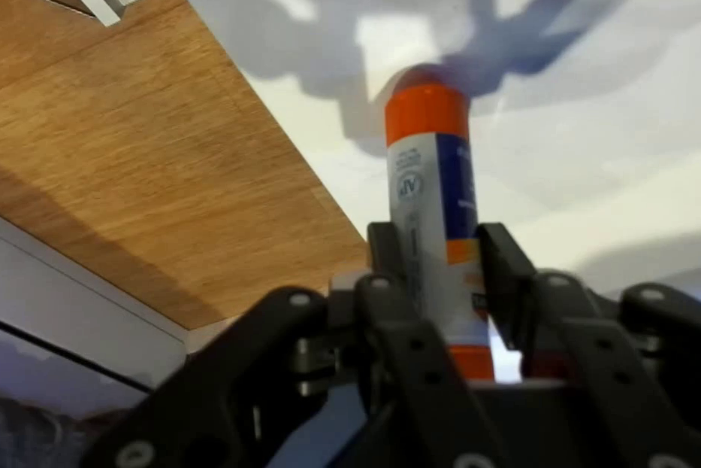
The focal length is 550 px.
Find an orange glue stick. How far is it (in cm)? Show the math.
Position in the image: (427, 183)
Edge pixels: (396, 230), (477, 223)
Apparent size = √((477 − 396)² + (230 − 223)²) = 81 px
Actual size ≈ 2.4 cm
Depth = focal length × actual size ÷ apparent size = 550 × 2.4 ÷ 81 = 16.3 cm
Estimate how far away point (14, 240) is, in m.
1.43
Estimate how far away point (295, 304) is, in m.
0.12
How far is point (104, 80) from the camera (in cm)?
108.0
